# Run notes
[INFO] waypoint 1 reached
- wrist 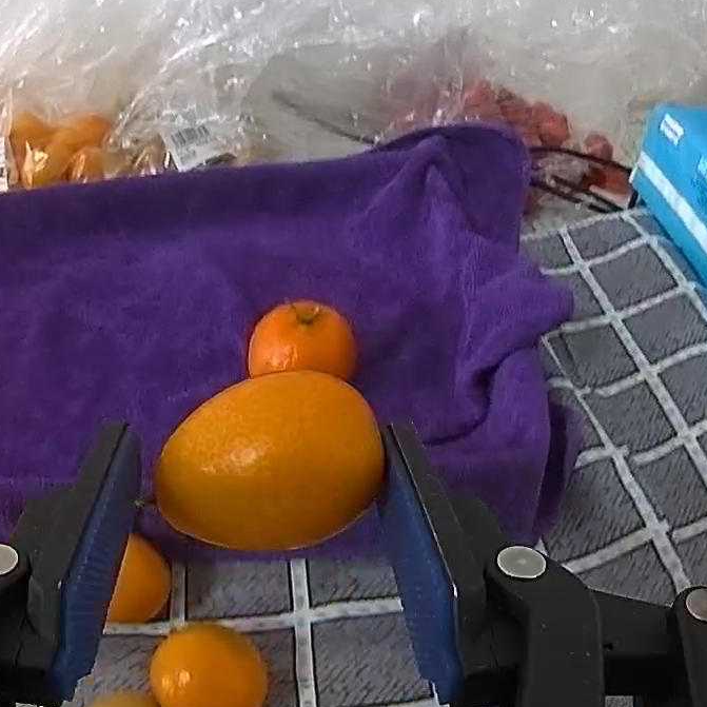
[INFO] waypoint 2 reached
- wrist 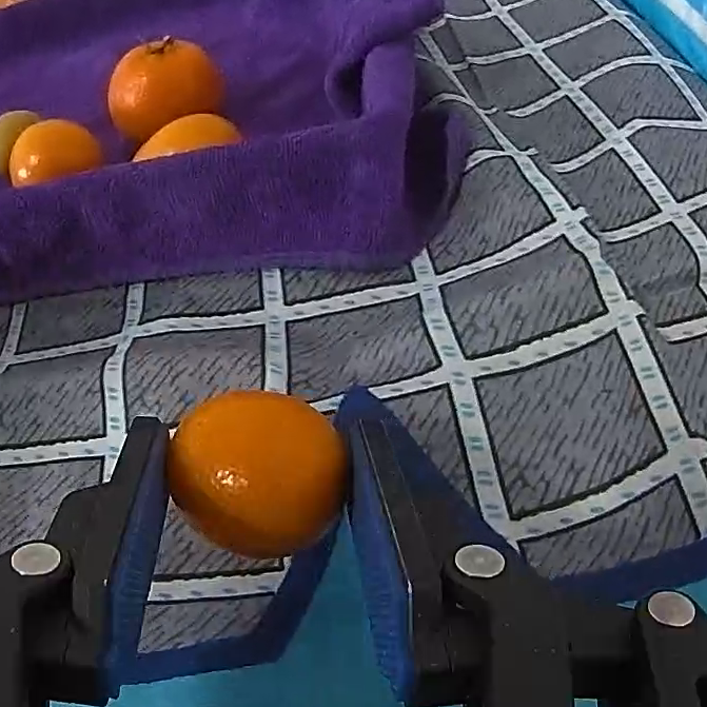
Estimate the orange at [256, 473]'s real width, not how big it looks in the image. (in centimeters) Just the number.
3.1
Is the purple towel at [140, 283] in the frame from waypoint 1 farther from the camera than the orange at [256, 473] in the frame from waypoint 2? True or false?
true
